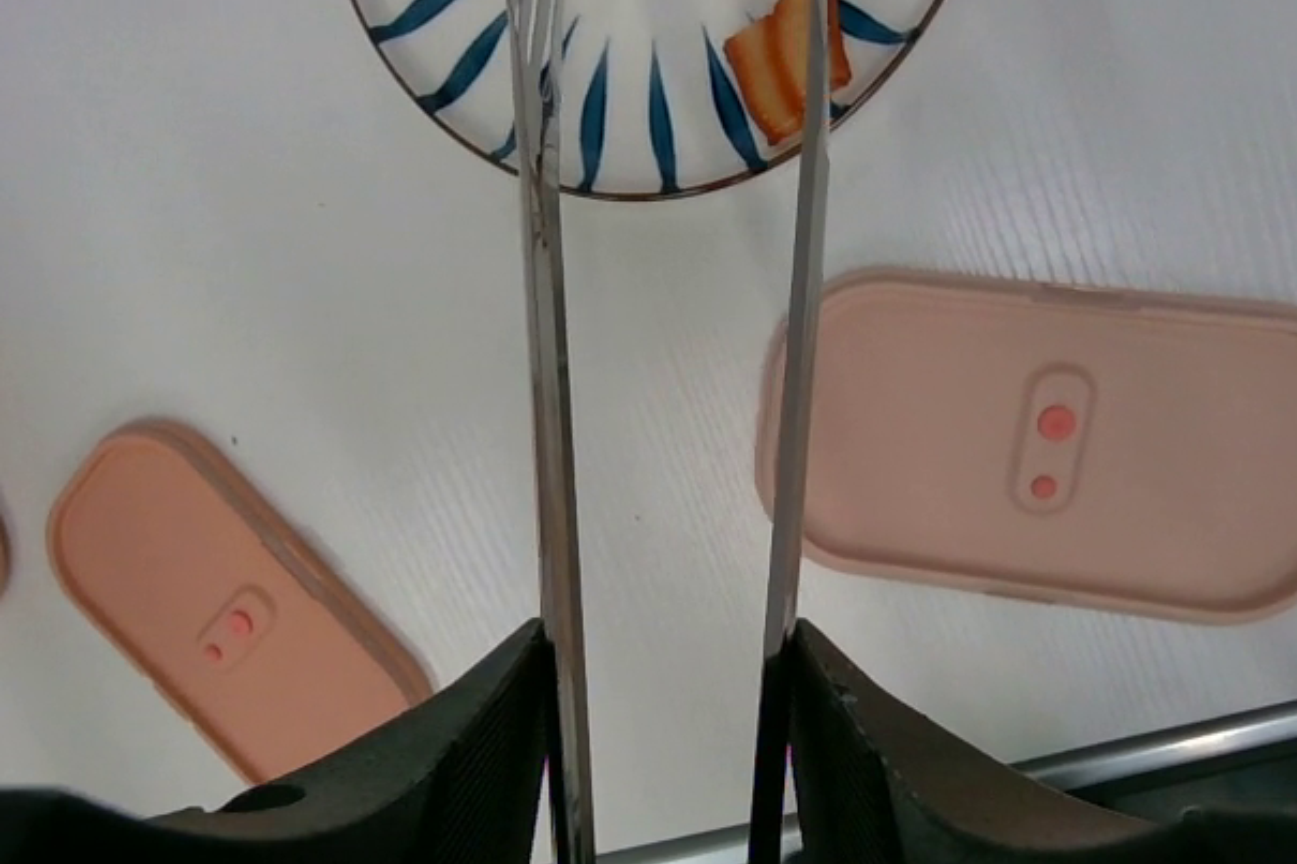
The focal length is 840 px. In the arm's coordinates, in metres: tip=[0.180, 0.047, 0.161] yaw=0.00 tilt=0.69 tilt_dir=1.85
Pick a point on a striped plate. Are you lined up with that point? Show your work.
Striped plate: at (678, 78)
Where the gripper would land if lowered straight down: (765, 482)
Offset right in the image ~ -0.031 m
Offset up in the image ~ 0.130 m
Image right, in the arm's axes = (cos(yaw), sin(yaw)) = (cos(0.00), sin(0.00)) = (1.000, 0.000)
Image up, in the arm's axes = (-sin(yaw), cos(yaw)) = (0.000, 1.000)
Move = offset right * image right + offset up * image up = -0.031 * (1.000, 0.000) + 0.130 * (0.000, 1.000) = (-0.031, 0.130) m
Goal = tip + move = (0.180, 0.047) + (-0.031, 0.130) = (0.149, 0.177) m
Distance to move = sqrt((-0.031)**2 + 0.130**2) = 0.134 m
Lined up (within 0.02 m)? 0.134 >= 0.02, so no
